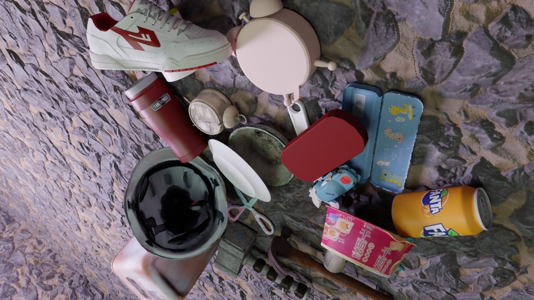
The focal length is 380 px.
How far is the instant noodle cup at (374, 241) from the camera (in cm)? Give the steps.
Edges: (326, 207), (415, 246)
Actual span across the view ~ 18.3 cm
Span in the image = sqrt((415 - 326)**2 + (246 - 207)**2) = 97 px
Depth = focal length * actual span / span in the image = 380 * 18.3 / 97 = 71.7 cm
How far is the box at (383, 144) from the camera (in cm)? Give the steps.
Edges: (389, 90), (389, 191)
Actual span across the view ~ 17.3 cm
Span in the image = 191 - 90 = 101 px
Depth = focal length * actual span / span in the image = 380 * 17.3 / 101 = 65.1 cm
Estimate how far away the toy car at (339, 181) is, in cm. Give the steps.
Edges: (315, 197), (354, 170)
Actual span across the view ~ 9.1 cm
Span in the image = sqrt((354 - 315)**2 + (197 - 170)**2) = 47 px
Depth = focal length * actual span / span in the image = 380 * 9.1 / 47 = 73.6 cm
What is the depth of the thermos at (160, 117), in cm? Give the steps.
Edges: (138, 80), (196, 157)
Actual span across the view ~ 21.6 cm
Span in the image = sqrt((196 - 138)**2 + (157 - 80)**2) = 96 px
Depth = focal length * actual span / span in the image = 380 * 21.6 / 96 = 85.5 cm
